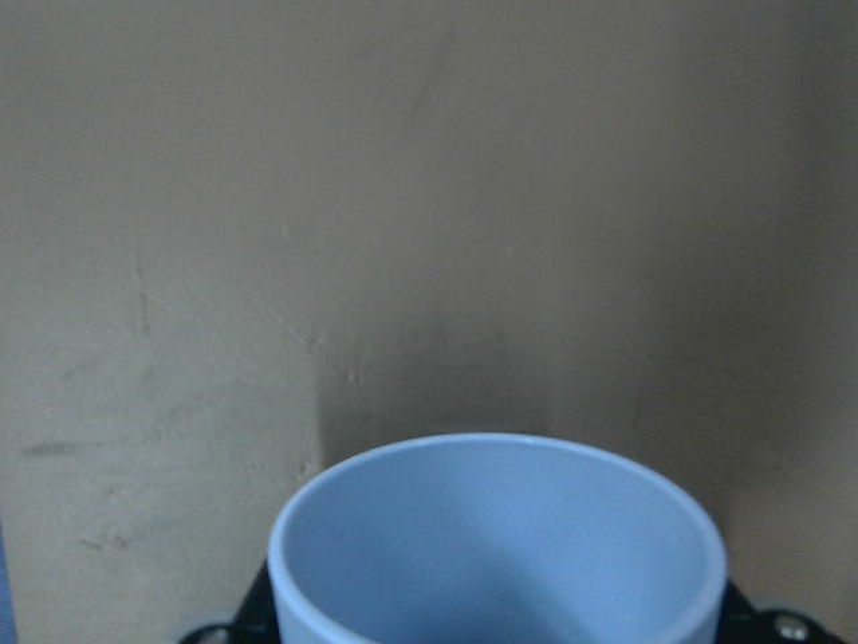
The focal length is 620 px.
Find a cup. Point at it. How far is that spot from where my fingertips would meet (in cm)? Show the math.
Where the fingertips would meet: pixel (478, 548), depth ≈ 16.0 cm
Cup: pixel (453, 537), depth ≈ 14.3 cm
Ahead = object depth - fingertip depth = 14.3 - 16.0 = -1.7 cm
Right of the fingertips ≈ -0.7 cm
Down from the fingertips ≈ -0.9 cm
Straight-line distance = √(ahead² + right² + down²) = √((-1.7)² + (-0.7)² + (-0.9)²) = 2.0 cm
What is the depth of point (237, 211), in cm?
14.4
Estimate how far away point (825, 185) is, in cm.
14.6
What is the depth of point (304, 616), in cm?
10.6
